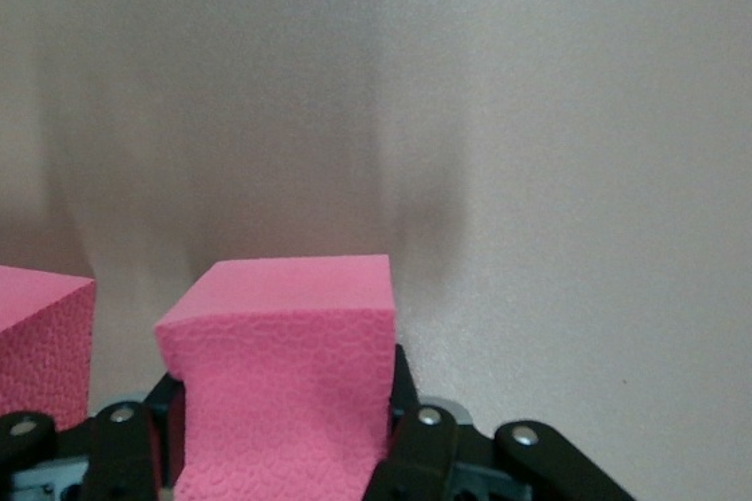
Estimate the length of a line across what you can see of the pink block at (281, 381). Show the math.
Real span ≈ 4.9 cm
Edges: (184, 381), (390, 381)
Apparent span = 390 - 184 = 206 px
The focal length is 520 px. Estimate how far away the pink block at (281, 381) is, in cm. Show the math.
Distance = focal length × real span / apparent span = 520 × 4.9 / 206 = 12.4 cm
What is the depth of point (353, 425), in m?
0.119
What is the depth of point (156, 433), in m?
0.118
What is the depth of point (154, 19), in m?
0.175
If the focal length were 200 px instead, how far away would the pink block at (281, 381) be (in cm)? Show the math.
Distance = focal length × real span / apparent span = 200 × 4.9 / 206 = 4.8 cm
